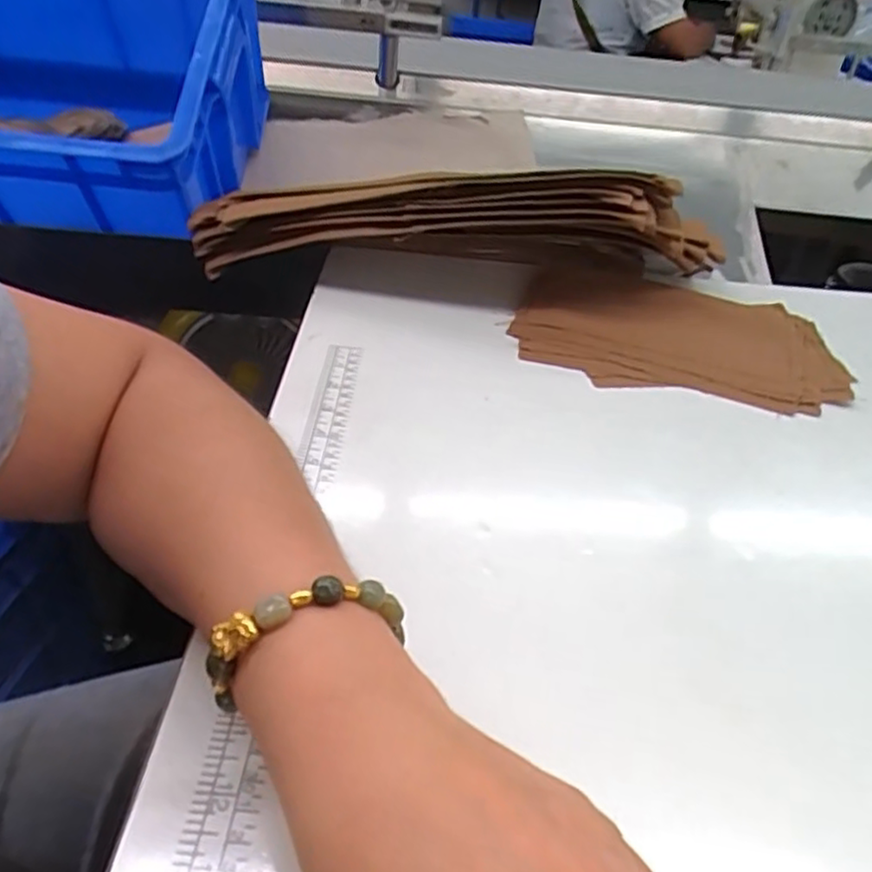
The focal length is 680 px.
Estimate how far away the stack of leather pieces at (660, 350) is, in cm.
52.4
